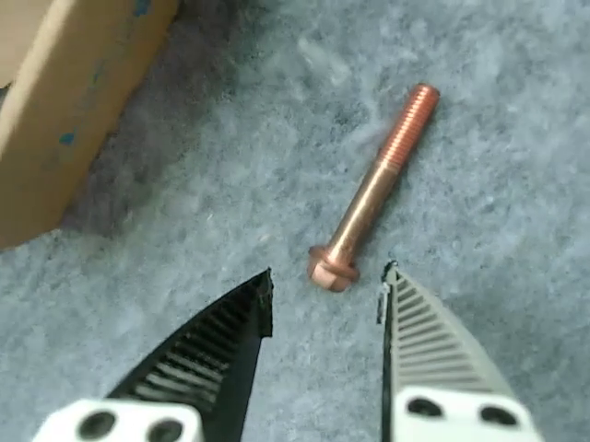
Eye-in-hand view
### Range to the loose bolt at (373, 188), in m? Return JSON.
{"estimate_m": 0.142}

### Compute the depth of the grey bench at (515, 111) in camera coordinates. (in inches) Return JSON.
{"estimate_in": 5.4}

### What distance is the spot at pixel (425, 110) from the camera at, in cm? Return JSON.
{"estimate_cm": 13.6}

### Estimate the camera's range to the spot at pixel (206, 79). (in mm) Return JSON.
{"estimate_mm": 146}

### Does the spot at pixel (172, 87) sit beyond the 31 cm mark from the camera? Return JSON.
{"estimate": false}

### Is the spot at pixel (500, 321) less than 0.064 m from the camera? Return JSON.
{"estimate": false}

